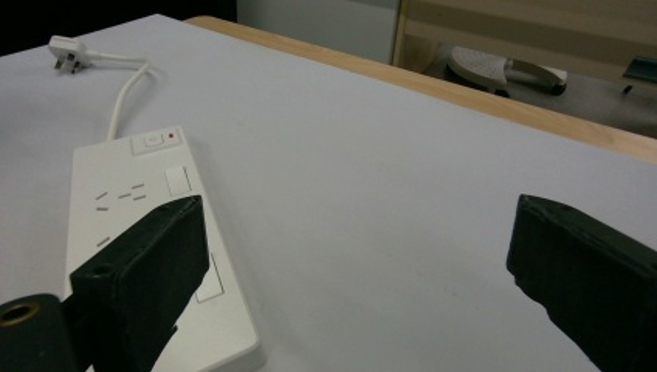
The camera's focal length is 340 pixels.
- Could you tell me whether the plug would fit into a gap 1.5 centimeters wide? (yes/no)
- No.
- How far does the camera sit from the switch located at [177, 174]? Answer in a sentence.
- The camera depth at the switch located at [177, 174] is 24.4 centimeters.
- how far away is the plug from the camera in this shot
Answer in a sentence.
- The distance from the camera to the plug comes out to 40.1 centimeters.
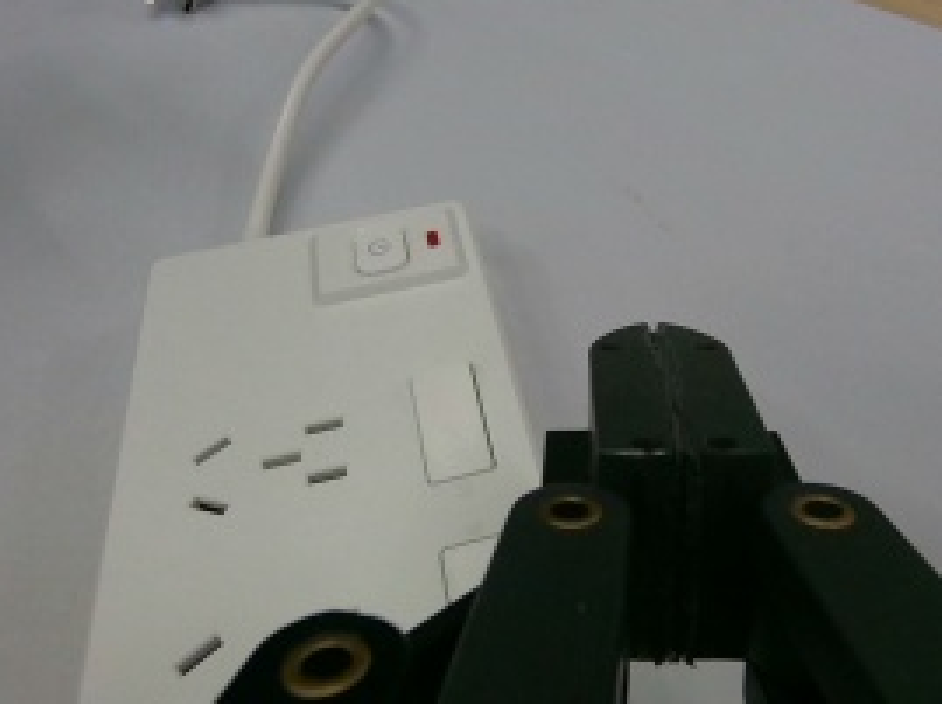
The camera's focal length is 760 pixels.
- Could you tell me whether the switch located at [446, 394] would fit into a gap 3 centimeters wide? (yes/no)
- Yes.
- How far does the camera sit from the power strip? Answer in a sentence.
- The camera depth at the power strip is 15.4 centimeters.
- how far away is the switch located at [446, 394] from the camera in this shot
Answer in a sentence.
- The distance from the camera to the switch located at [446, 394] comes out to 16.3 centimeters.
